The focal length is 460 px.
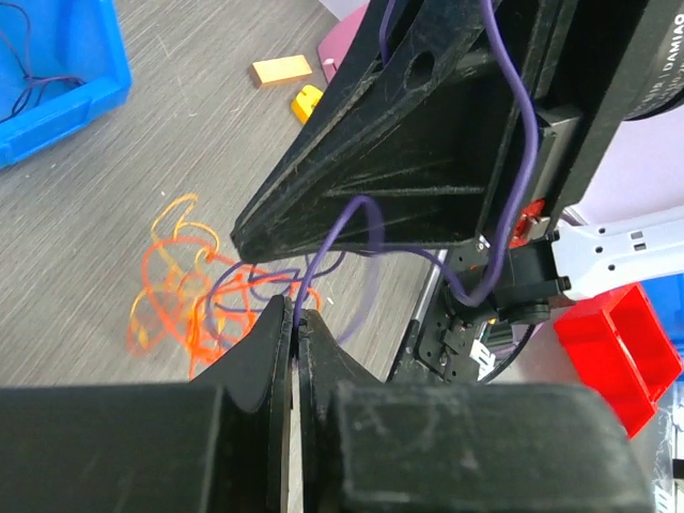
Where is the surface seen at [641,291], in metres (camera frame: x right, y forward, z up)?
(0.416, 0.674, -0.049)

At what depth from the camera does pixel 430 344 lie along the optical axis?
1.724ft

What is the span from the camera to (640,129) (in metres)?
0.658

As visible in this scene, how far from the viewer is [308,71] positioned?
1.793 ft

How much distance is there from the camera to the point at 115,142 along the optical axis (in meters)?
0.402

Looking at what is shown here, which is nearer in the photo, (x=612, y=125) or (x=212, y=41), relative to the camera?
(x=612, y=125)

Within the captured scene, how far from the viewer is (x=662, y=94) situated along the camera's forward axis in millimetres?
138

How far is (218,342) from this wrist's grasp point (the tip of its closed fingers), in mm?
274

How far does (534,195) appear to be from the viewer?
14.0 cm

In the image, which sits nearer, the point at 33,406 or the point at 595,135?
the point at 33,406

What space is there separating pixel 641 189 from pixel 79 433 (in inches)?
32.87

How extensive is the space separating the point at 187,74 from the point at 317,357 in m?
0.453

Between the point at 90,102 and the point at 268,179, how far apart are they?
281 millimetres

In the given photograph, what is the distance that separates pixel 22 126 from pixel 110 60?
85 millimetres

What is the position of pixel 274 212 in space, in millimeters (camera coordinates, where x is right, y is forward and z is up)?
(-21, 142, 14)

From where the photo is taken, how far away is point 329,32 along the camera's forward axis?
56.6 centimetres

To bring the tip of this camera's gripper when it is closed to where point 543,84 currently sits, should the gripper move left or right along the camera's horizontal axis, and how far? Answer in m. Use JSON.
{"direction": "right", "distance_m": 0.066}

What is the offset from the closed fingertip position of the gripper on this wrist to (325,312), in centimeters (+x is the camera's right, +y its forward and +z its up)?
(-0.2, 32.3, -3.9)

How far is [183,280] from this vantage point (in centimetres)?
39.9

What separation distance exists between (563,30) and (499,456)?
0.108m

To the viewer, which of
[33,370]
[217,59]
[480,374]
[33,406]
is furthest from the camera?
[480,374]

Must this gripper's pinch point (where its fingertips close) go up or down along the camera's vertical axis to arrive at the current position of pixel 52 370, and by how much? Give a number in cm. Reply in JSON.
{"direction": "down", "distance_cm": 6.6}

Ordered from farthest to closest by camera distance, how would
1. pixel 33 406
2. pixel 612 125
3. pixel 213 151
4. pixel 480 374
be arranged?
pixel 480 374
pixel 213 151
pixel 612 125
pixel 33 406

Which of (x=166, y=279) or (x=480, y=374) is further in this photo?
(x=480, y=374)

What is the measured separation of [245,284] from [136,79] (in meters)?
0.226

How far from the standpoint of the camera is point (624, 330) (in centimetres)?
68.8

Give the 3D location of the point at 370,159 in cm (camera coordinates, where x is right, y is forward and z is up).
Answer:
(0.8, 13.9, 2.9)
